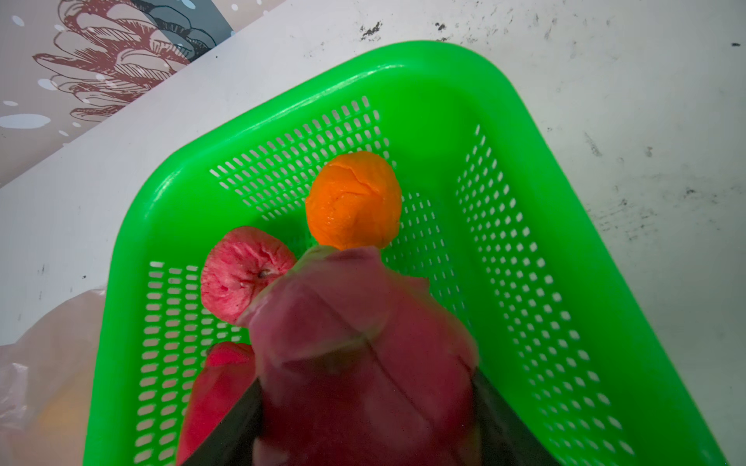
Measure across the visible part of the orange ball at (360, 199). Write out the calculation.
True span ≈ 6.5 cm
Edges: (306, 202), (401, 198)
Apparent span = √((401 − 306)² + (202 − 198)²) = 95 px
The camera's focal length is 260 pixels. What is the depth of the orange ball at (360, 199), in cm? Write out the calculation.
Depth = focal length × true span ÷ apparent span = 260 × 6.5 ÷ 95 = 17.8 cm
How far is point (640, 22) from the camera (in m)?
0.214
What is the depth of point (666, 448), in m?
0.089
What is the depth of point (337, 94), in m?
0.164
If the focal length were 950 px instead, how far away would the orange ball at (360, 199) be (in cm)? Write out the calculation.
Depth = focal length × true span ÷ apparent span = 950 × 6.5 ÷ 95 = 65.0 cm
